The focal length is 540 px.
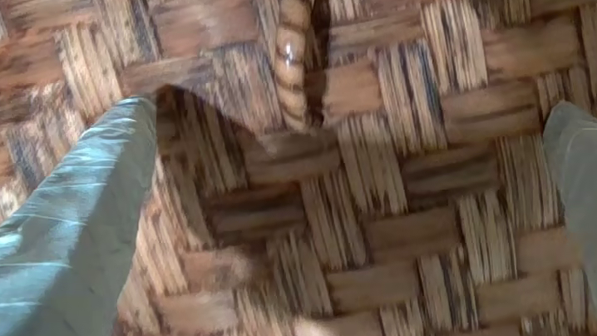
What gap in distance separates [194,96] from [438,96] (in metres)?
0.07

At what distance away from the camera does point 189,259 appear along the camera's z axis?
0.16 m

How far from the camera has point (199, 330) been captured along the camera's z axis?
0.558 feet

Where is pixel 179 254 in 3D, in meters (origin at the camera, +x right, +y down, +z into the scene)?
(-0.035, 0.025, 0.162)

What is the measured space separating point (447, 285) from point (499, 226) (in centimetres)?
2.3

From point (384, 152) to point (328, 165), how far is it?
16 millimetres

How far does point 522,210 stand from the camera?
15.1cm

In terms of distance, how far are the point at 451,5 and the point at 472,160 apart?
4.2cm

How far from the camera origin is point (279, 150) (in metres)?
0.15

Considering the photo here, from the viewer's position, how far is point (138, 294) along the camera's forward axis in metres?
0.17

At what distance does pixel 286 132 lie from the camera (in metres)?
0.15

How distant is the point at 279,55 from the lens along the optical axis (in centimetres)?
13.9

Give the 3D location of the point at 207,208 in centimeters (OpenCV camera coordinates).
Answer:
(-2.6, 1.1, 15.6)

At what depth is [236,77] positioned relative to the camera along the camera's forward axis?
5.65 inches

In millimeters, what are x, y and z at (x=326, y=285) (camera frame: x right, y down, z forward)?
(8, 34, 162)

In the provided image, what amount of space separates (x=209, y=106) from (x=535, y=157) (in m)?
0.09

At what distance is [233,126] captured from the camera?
0.485 feet

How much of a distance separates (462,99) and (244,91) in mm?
59
